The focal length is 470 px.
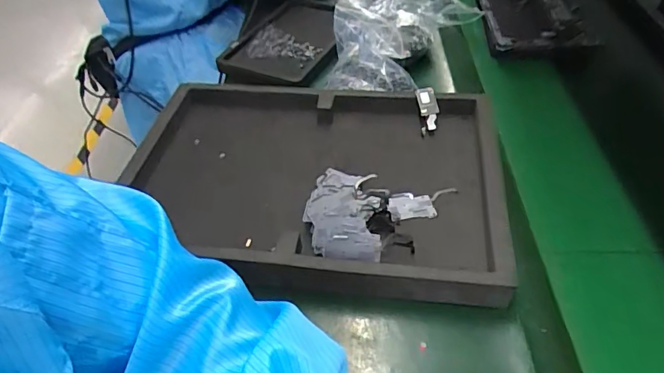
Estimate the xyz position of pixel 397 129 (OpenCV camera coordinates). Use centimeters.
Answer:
(8.4, -7.3, 60.6)

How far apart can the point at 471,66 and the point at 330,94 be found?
0.25 m

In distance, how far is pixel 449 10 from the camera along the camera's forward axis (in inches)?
31.10

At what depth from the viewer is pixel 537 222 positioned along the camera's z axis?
508mm

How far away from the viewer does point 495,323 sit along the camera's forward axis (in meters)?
0.44

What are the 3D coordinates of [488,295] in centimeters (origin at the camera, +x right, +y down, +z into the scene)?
(14.3, 10.0, 43.4)

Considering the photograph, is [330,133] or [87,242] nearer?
[87,242]

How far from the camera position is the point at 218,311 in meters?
0.32

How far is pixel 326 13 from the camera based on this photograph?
87.1 cm

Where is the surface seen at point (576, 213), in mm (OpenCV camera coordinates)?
(274, 30, 530)

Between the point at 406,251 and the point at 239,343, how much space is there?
0.713 feet

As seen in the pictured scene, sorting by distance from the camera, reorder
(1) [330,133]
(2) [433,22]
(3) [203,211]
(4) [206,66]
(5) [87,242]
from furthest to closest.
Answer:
(4) [206,66] → (2) [433,22] → (1) [330,133] → (3) [203,211] → (5) [87,242]

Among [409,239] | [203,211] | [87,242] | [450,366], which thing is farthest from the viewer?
[203,211]

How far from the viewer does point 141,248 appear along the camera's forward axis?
0.31m

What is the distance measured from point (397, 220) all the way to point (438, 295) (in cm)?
9.6

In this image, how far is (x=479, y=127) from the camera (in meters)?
0.59

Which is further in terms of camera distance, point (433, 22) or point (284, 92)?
point (433, 22)

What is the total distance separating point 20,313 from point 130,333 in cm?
7.6

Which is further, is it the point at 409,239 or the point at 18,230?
the point at 409,239

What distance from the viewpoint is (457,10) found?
78.6 centimetres

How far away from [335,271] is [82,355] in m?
0.22

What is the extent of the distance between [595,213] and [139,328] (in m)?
0.48

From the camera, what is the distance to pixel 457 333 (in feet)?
1.43
